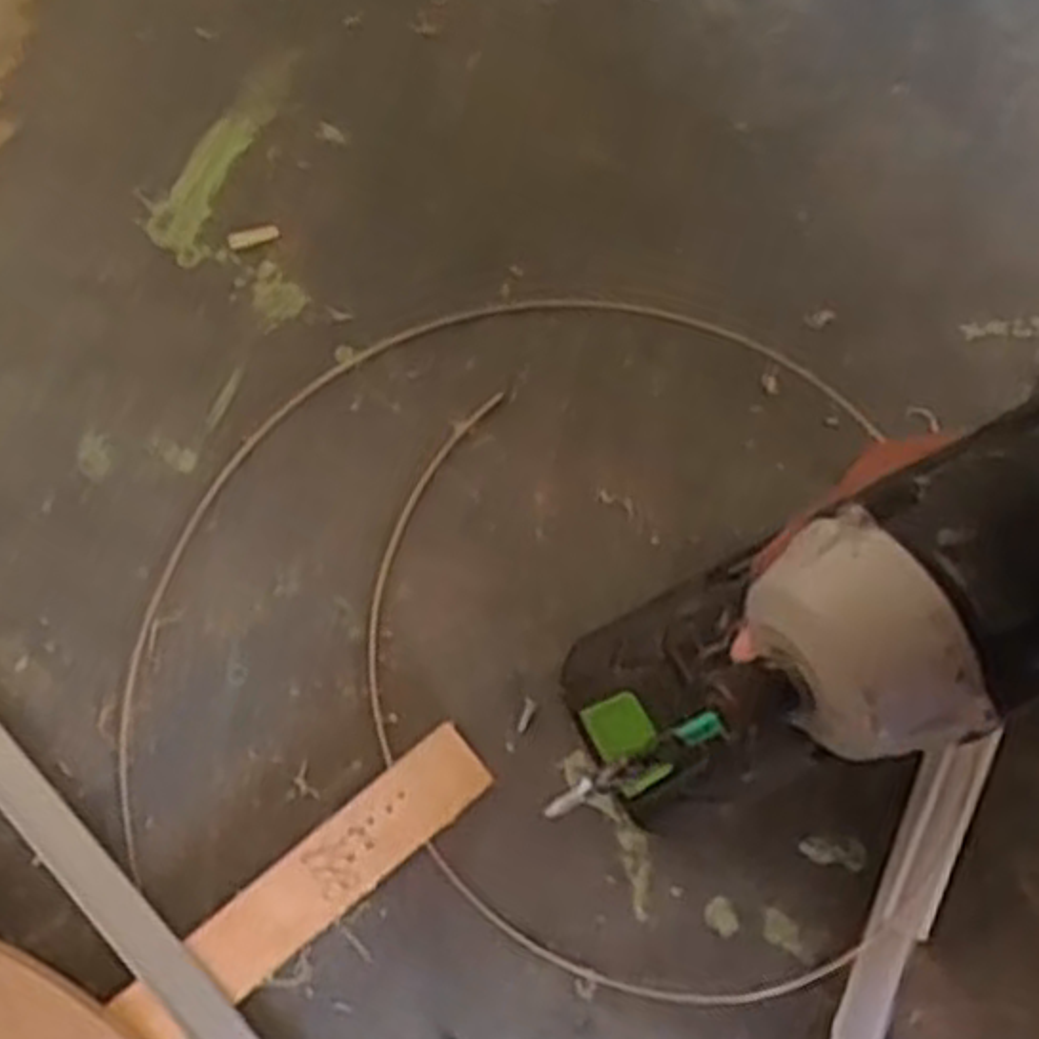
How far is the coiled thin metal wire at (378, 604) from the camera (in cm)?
50.7
